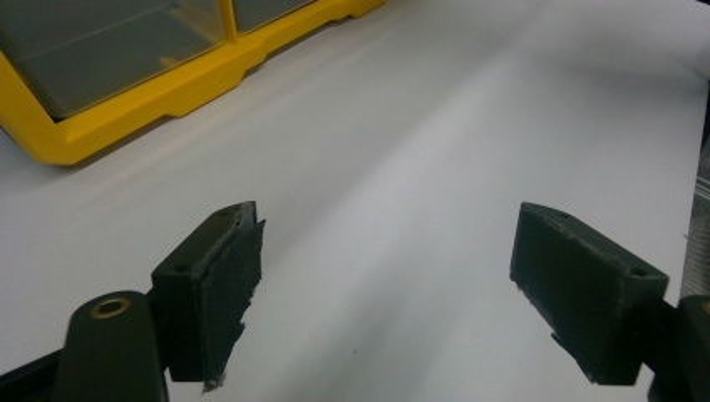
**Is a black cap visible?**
no

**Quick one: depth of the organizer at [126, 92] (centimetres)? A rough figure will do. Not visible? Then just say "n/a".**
22 centimetres

